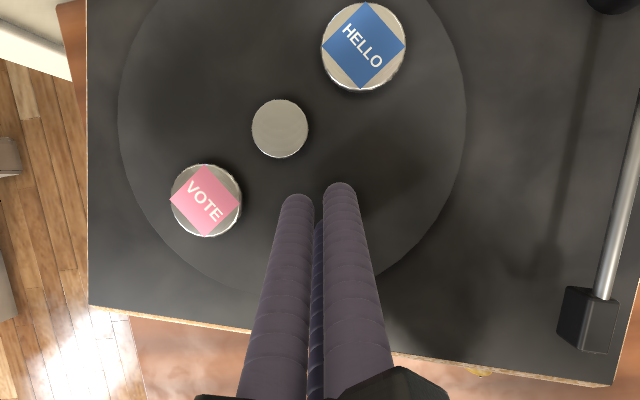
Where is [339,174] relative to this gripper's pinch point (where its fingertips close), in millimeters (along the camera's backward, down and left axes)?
(-4, -17, -10)

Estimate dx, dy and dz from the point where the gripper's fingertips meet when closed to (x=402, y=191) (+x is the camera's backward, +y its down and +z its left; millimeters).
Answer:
(-2, -8, -44)

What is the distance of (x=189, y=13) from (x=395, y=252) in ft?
0.578

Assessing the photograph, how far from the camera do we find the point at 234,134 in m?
0.148

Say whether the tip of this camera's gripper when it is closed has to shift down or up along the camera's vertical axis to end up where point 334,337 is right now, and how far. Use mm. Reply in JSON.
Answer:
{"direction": "down", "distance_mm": 30}

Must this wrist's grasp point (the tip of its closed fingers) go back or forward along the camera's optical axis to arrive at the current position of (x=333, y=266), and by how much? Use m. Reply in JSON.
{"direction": "back", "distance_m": 0.059}

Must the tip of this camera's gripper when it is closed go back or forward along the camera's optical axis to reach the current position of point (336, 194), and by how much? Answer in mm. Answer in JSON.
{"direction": "back", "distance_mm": 24}

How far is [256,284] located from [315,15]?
0.508ft

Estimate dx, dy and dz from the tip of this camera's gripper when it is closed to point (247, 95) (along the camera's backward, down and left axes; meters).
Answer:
(-0.004, -0.062, 0.042)

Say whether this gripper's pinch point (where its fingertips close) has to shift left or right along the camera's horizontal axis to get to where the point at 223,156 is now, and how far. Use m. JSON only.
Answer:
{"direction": "left", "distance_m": 0.057}

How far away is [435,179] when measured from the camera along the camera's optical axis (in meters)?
0.140

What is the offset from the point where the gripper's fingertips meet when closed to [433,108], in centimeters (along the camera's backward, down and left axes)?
(0.5, -5.2, -5.9)

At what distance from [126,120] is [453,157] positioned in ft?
0.618

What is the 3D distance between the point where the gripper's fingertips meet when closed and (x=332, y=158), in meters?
0.027

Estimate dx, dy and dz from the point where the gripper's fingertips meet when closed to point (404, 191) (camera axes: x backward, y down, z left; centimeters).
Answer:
(-0.1, -0.8, -4.5)

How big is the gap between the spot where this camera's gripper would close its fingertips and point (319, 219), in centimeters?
1.1

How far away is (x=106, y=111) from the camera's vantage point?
0.164 meters

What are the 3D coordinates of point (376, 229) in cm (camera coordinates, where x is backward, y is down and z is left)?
(-14.6, 1.7, -3.2)

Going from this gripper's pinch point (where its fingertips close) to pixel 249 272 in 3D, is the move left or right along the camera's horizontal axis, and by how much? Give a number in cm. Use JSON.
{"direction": "left", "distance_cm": 4.4}

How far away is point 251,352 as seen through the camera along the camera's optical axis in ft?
0.216
